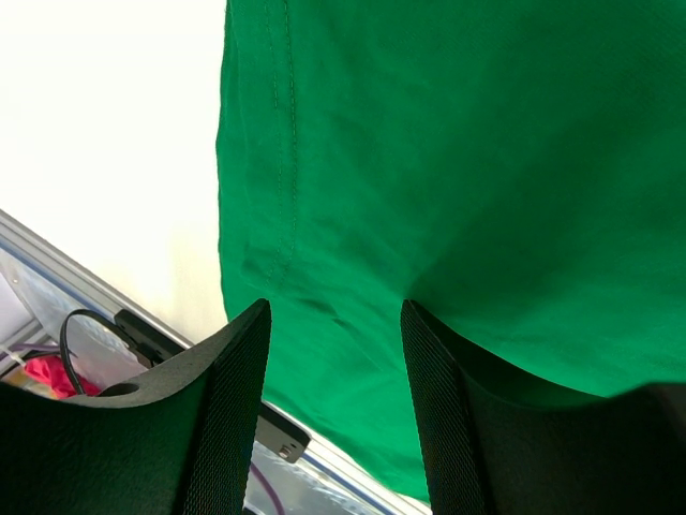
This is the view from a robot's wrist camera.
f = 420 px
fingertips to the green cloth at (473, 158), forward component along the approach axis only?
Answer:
1.0 centimeters
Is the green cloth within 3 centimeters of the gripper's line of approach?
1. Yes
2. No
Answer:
2
